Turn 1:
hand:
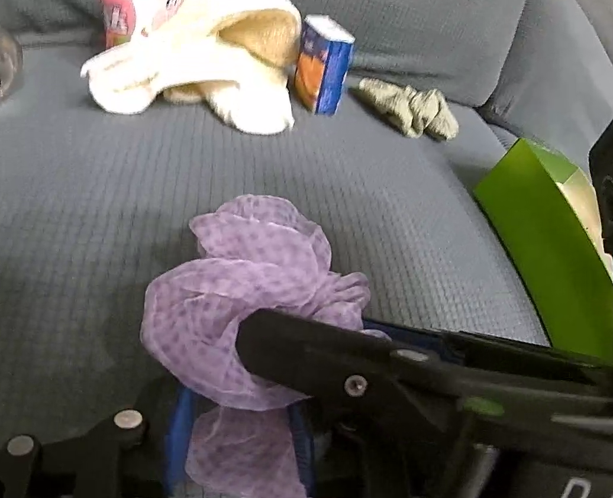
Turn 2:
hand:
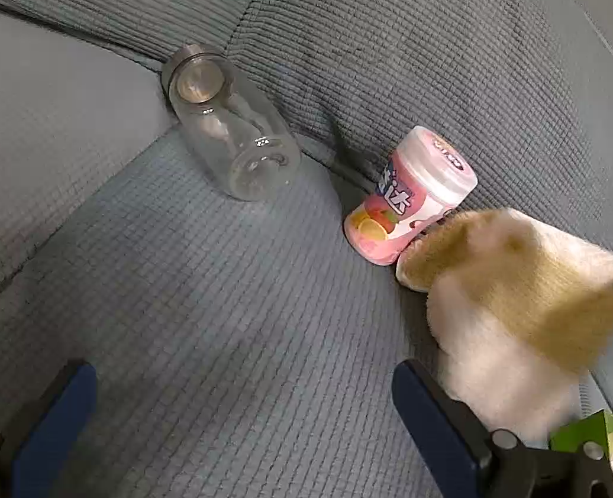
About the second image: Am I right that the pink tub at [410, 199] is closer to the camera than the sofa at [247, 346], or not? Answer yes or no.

No

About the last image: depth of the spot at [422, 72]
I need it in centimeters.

28.8 cm

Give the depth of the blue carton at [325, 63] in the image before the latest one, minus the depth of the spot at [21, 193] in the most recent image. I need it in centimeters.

8.9 cm

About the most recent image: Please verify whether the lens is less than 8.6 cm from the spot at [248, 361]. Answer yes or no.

No

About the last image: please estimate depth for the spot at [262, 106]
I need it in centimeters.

24.6 cm

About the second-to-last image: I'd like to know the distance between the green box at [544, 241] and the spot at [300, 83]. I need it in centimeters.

23.4 cm

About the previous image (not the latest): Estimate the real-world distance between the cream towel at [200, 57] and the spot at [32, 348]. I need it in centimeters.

20.5 cm

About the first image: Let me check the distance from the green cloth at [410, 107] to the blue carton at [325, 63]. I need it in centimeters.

10.6 cm

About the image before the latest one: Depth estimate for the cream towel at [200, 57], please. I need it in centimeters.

21.5 cm

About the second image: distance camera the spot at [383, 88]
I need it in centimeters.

30.1 cm

